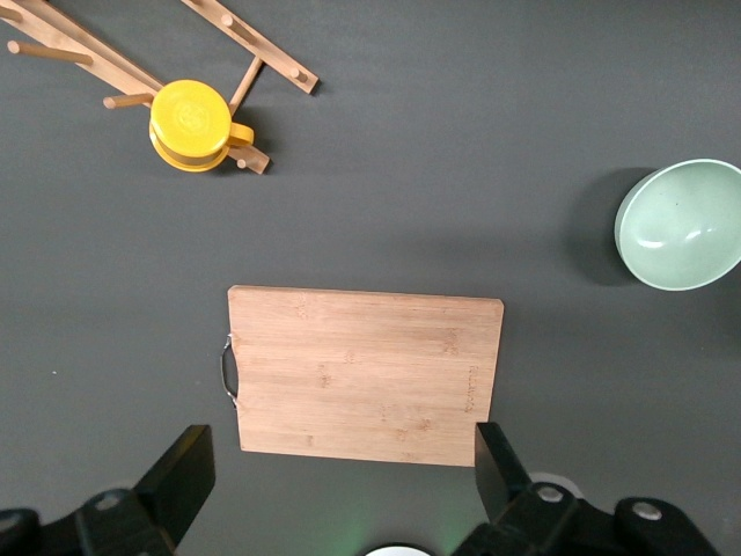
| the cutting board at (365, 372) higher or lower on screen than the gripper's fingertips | higher |
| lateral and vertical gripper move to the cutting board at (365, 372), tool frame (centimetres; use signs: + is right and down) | [-0.1, 8.5] |
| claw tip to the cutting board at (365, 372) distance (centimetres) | 40.5 |
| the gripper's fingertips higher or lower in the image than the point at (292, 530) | higher |
